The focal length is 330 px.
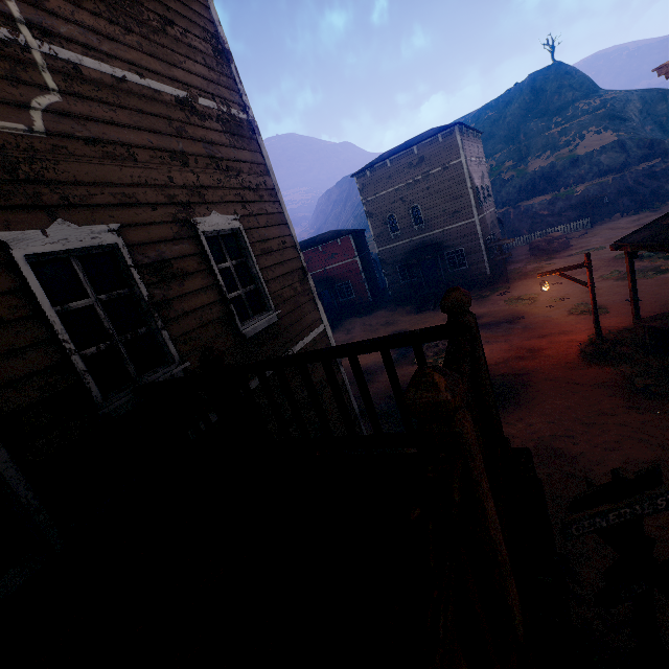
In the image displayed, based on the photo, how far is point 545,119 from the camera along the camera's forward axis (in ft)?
160

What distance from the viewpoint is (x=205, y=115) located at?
495 cm

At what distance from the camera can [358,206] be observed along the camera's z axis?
78.1 m

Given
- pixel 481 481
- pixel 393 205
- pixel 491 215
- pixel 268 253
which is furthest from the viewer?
pixel 491 215

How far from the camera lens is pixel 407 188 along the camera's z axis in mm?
24844

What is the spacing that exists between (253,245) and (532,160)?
169 feet

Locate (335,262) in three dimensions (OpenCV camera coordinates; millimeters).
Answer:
(46, -6275, 29312)

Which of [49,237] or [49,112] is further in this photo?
[49,112]

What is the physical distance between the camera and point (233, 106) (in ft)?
18.4

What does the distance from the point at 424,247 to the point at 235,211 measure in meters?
22.5

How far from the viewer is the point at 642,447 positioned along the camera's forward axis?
7574 millimetres

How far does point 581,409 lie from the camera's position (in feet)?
31.0

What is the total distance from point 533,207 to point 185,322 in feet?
139

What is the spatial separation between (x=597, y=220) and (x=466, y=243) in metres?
18.4

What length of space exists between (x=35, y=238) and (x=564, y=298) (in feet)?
68.9

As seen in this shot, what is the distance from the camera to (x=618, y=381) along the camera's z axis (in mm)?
10062

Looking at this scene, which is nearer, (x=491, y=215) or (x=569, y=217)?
(x=491, y=215)

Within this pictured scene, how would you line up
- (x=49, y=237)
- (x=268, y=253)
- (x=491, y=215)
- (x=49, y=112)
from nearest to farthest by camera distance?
1. (x=49, y=237)
2. (x=49, y=112)
3. (x=268, y=253)
4. (x=491, y=215)

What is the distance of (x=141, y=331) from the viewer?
11.5 ft

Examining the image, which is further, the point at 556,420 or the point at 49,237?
the point at 556,420

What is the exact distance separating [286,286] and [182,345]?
8.23 feet

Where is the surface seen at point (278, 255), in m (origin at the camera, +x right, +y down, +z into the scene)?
(-0.99, -1.40, 5.92)

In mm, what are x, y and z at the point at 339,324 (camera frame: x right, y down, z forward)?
(404, -854, 28750)
